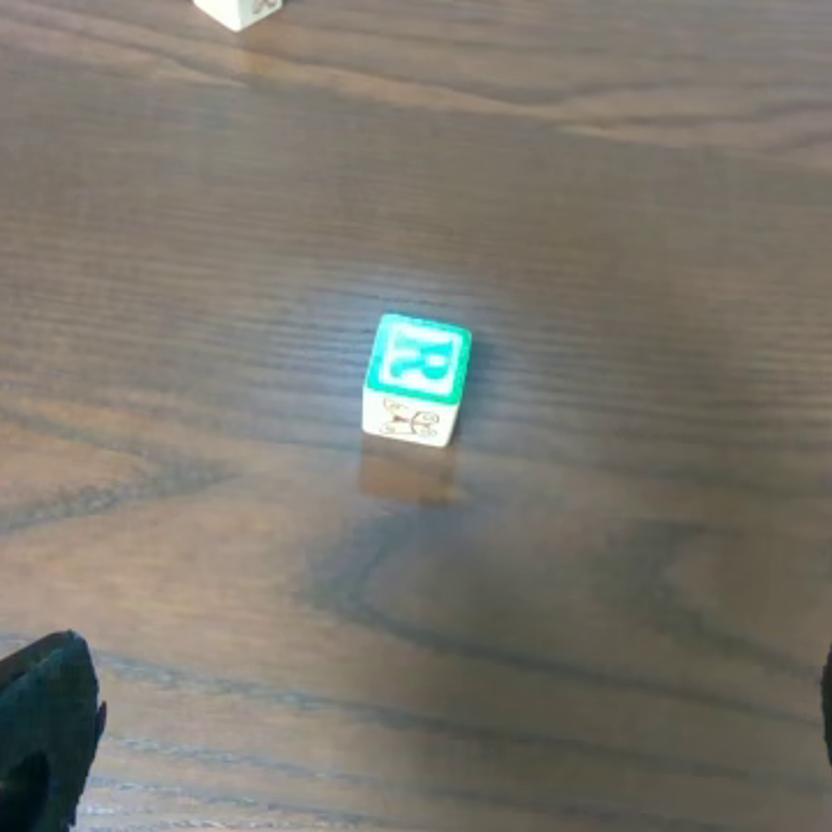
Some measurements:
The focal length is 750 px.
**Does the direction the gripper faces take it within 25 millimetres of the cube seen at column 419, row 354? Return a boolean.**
True

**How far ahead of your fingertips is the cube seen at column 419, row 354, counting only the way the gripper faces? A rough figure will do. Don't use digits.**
One hundred fifty-three millimetres

